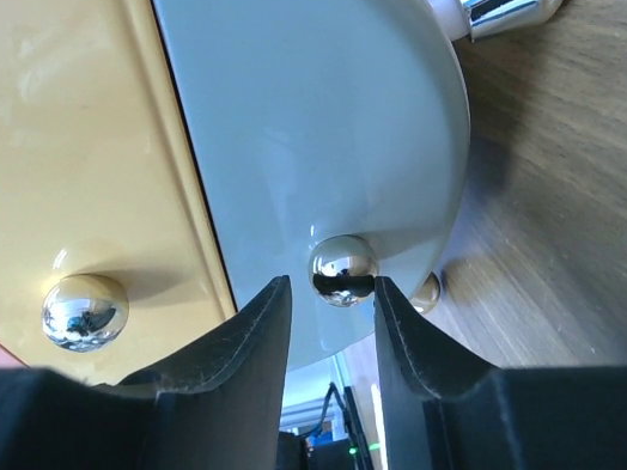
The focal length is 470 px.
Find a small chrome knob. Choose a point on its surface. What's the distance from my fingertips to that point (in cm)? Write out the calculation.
Where the fingertips would meet: pixel (331, 286), depth ≈ 14.9 cm
Small chrome knob: pixel (85, 313), depth ≈ 13.5 cm
Forward = object depth − fingertip depth = 13.5 − 14.9 = -1.4 cm
Right of the fingertips ≈ -7.1 cm
Down from the fingertips ≈ 0.7 cm
Total distance = √(forward² + right² + down²) = √((-1.4)² + (-7.1)² + 0.7²) = 7.3 cm
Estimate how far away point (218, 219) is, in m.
0.14
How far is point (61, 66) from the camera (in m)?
0.10
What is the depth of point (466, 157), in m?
0.14
